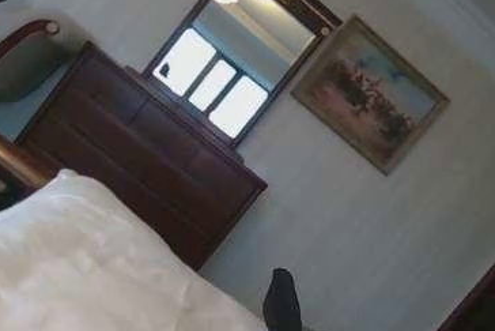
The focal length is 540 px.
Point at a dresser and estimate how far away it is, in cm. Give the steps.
Location: (142, 150)
Edges: (52, 94), (233, 227)
Span in pixels = sqrt((233 - 52)^2 + (227 - 94)^2) = 225 px
True span: about 113.1 cm
Distance = focal length * true span / span in pixels = 540 * 113.1 / 225 = 271.4 cm
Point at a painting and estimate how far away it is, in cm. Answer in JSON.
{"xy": [373, 91], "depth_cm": 328.1}
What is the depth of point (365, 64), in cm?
324.9
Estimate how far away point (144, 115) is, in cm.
272.1
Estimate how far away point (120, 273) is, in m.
0.919
